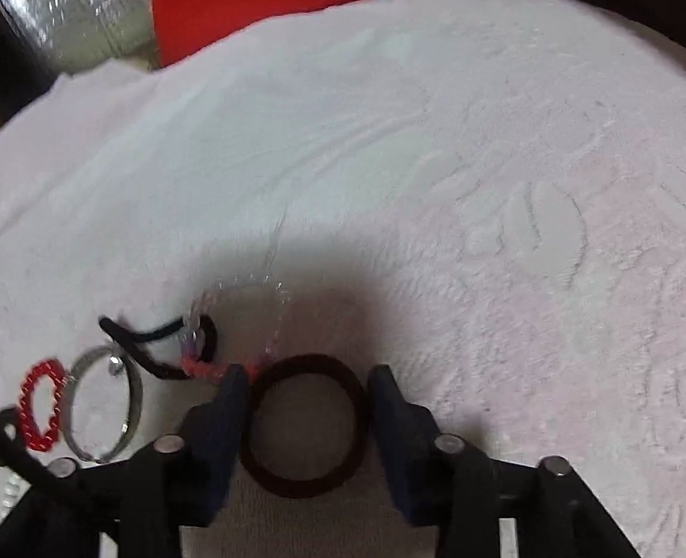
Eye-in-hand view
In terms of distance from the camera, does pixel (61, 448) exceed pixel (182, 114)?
no

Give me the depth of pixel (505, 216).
15.6 cm

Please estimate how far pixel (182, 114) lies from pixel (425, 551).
36.6 cm

